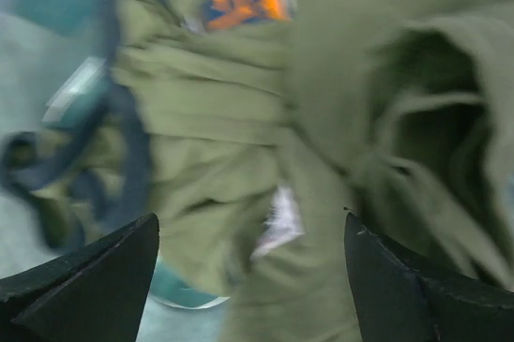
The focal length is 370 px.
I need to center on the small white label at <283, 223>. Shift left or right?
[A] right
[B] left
A
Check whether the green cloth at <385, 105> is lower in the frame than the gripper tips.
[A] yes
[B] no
B
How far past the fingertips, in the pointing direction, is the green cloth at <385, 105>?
15 millimetres.
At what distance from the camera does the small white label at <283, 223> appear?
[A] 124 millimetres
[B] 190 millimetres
B
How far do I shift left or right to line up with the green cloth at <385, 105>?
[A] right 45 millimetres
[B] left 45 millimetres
A
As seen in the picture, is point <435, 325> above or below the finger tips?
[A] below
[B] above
A
